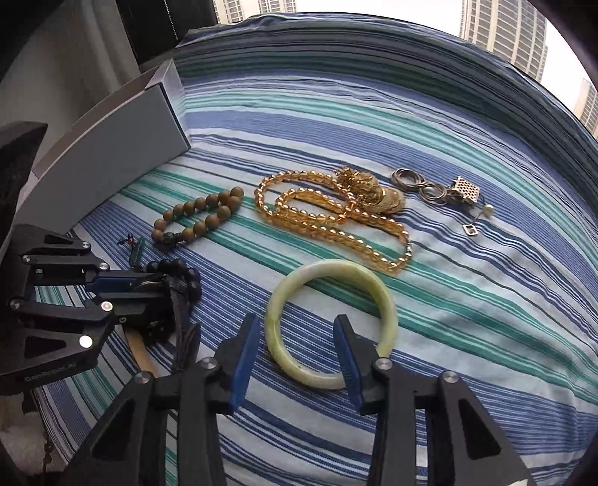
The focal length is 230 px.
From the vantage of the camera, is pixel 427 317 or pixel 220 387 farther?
pixel 427 317

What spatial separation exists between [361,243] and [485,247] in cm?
11.0

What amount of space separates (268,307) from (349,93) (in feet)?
1.037

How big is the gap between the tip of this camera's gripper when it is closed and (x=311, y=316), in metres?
0.009

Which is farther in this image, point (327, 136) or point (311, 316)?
point (327, 136)

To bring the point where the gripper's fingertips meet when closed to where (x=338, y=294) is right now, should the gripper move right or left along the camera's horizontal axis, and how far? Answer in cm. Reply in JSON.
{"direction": "right", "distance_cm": 2.5}

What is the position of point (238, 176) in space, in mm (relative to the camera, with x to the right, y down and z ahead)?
(-53, -74, 197)

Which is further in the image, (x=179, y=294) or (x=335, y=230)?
(x=335, y=230)

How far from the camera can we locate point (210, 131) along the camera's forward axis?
248 millimetres

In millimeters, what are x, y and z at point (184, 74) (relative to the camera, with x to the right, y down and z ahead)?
(-323, -522, 440)

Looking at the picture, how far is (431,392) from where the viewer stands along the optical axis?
62 mm

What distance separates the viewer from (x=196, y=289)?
0.140 meters

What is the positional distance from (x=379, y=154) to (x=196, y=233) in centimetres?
17.9

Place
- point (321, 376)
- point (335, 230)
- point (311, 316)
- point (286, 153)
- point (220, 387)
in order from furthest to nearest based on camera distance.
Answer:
point (286, 153), point (335, 230), point (311, 316), point (321, 376), point (220, 387)

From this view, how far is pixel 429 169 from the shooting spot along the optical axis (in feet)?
0.593

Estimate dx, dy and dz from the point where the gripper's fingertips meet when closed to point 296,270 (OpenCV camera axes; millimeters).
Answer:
(-1, -29, 7)

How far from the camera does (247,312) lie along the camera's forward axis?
138 mm

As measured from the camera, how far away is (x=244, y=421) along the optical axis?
10.5cm

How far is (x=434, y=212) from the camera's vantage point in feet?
0.518

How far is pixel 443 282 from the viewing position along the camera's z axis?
0.431 ft

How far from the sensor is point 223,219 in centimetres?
17.0

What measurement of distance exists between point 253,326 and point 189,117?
345 mm

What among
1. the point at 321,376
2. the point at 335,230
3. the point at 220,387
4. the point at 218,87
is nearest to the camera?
the point at 220,387

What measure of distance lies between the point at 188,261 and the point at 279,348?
0.097m

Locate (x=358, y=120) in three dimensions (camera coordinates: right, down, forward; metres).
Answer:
(0.072, -0.159, 0.227)

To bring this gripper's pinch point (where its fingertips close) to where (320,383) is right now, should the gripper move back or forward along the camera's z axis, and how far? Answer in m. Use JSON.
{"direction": "back", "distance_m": 0.022}

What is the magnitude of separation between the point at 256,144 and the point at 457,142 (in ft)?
0.779
